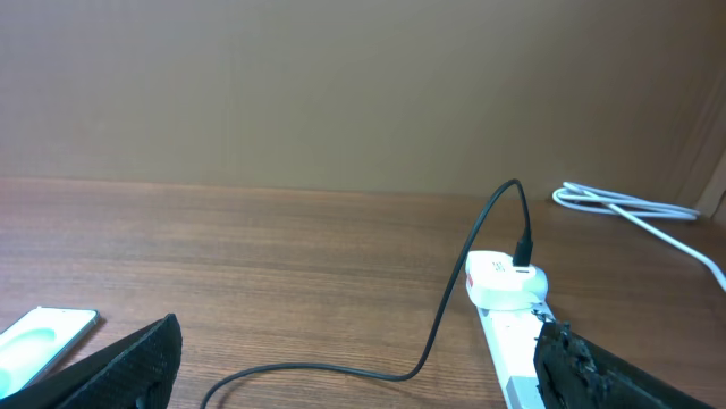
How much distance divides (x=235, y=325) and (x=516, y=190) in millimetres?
508

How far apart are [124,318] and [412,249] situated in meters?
0.327

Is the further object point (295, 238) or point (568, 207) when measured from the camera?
point (568, 207)

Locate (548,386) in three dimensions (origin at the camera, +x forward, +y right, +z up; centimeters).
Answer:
(8.9, 4.6, -4.5)

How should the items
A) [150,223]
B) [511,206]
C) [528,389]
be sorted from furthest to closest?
[511,206] → [150,223] → [528,389]

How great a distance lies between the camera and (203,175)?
2.121 ft

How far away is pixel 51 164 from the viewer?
2.131 ft

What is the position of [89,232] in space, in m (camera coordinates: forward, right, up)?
(0.495, -0.367, -0.039)

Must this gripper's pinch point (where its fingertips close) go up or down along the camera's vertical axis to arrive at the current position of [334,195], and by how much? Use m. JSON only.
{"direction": "up", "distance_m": 0.048}

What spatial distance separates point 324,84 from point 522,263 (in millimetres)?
388

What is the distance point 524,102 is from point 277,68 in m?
0.386

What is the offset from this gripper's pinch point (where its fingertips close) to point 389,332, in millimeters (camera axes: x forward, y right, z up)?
(253, 29, -87)

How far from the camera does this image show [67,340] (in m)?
0.317

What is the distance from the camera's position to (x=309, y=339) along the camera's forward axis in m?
0.337

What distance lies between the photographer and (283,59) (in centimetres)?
55.6

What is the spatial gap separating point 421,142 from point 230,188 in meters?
0.336

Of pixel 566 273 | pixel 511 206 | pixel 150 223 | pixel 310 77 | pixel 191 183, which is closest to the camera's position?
pixel 566 273

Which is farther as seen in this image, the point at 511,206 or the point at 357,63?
the point at 511,206

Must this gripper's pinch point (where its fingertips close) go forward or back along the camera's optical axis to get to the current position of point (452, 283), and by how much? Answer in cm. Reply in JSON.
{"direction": "forward", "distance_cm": 23.9}

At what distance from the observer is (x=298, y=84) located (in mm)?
571

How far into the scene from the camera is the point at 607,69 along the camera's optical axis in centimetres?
54.3

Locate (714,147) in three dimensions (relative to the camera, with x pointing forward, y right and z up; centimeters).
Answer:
(58.6, 57.0, 9.1)

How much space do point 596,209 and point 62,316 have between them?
72.1 cm

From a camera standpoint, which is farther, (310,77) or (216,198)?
(216,198)

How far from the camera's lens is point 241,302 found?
1.243ft

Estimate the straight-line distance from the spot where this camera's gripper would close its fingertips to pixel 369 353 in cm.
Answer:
24.9

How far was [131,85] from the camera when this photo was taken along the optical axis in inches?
22.93
